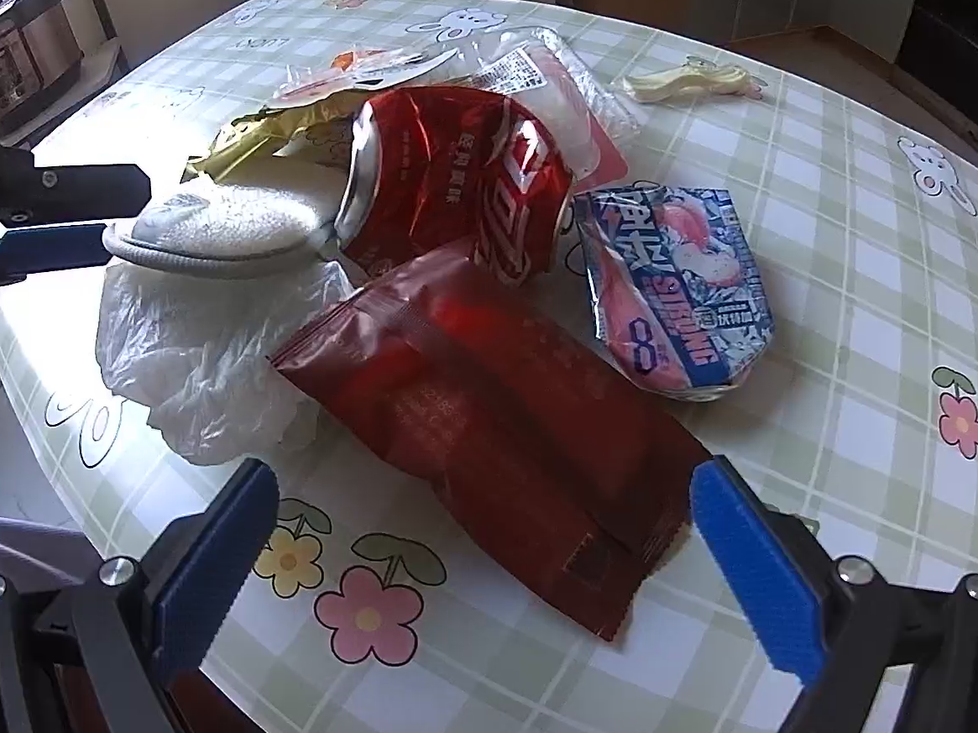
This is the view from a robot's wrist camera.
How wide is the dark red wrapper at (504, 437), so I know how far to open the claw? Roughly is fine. 7cm
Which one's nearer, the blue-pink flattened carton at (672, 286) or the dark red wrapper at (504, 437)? the dark red wrapper
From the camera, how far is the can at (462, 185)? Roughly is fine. 21cm
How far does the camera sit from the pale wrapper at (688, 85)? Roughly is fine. 35cm
